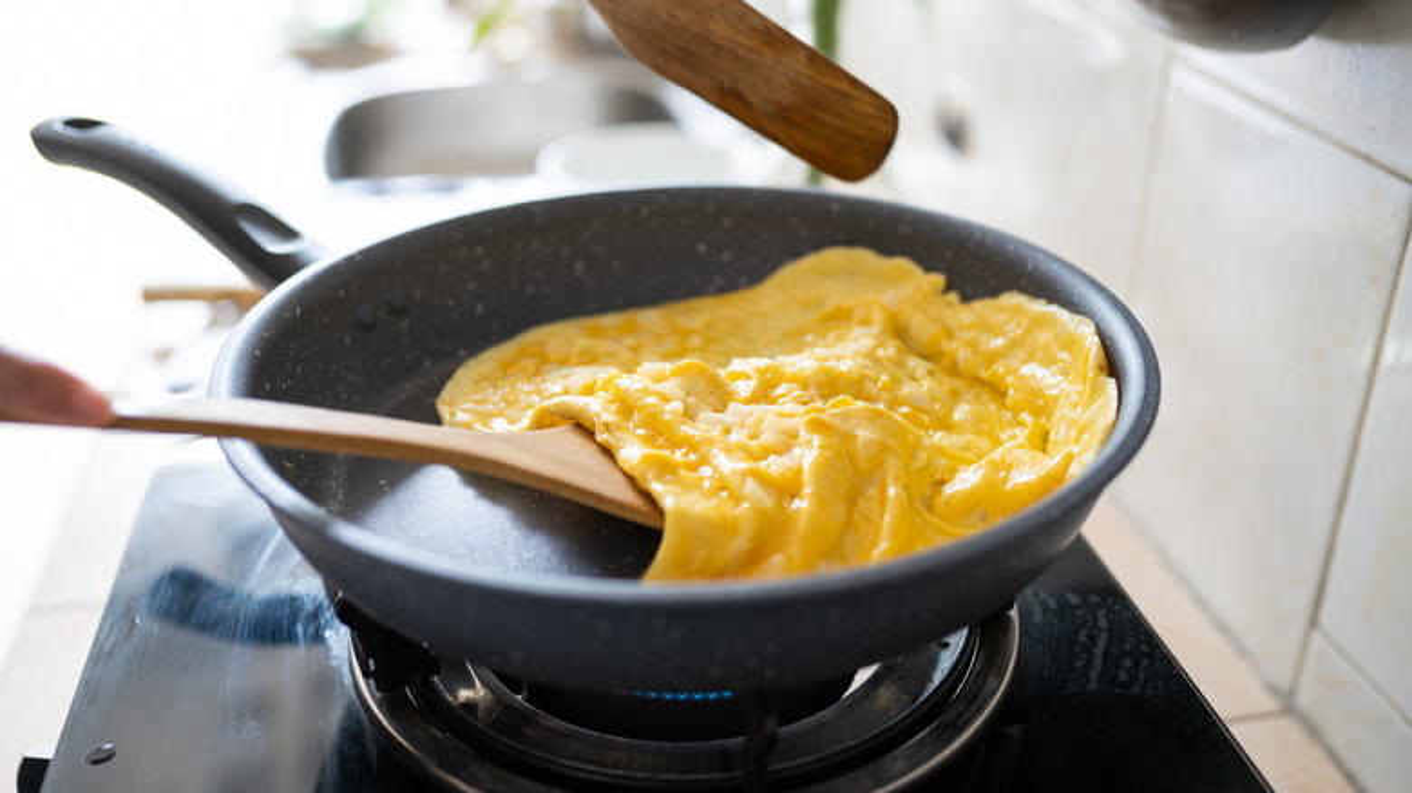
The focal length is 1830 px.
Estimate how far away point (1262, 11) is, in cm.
57.2
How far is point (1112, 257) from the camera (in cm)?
73.8
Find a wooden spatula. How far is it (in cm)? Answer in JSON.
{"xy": [408, 442], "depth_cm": 51.1}
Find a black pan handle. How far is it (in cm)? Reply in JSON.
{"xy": [185, 194], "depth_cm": 63.3}
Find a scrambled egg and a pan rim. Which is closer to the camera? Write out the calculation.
Scrambled egg: pixel (811, 411), depth: about 57.2 cm
Pan rim: pixel (725, 592), depth: about 45.5 cm
Depths: 45.5 < 57.2
Closer to the camera: pan rim
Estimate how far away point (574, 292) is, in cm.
71.2
